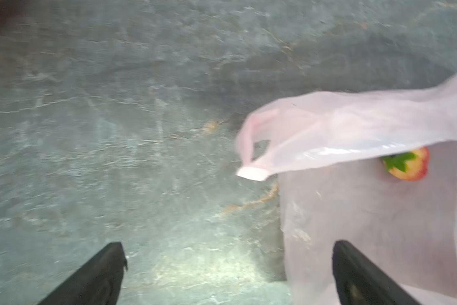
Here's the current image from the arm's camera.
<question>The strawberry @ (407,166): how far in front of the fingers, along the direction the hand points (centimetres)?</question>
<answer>Still 16.0 centimetres.</answer>
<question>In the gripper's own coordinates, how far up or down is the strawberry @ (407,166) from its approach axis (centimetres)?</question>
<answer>You'd move 6.7 centimetres down.</answer>
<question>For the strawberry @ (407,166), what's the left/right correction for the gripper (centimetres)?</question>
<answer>For the strawberry @ (407,166): 23.4 centimetres right.</answer>
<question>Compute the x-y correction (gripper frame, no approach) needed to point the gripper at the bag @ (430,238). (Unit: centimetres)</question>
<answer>Go 30.3 centimetres right and 17.9 centimetres down.</answer>
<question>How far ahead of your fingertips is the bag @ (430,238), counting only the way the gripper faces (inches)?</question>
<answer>That'd be 5.9 inches.</answer>
